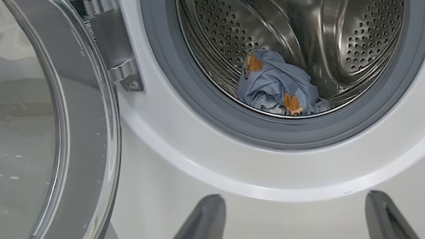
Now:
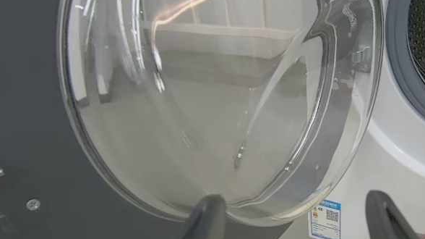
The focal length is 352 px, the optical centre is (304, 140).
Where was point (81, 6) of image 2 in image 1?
out of view
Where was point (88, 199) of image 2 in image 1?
out of view
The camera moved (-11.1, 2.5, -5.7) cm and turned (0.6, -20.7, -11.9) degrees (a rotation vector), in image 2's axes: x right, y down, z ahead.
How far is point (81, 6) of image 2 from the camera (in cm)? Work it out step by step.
Match in image 1: out of view, so can't triangulate
Estimated depth ≈ 18.9 cm
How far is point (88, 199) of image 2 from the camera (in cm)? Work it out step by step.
Match in image 1: out of view, so can't triangulate
Estimated depth ≈ 22.2 cm
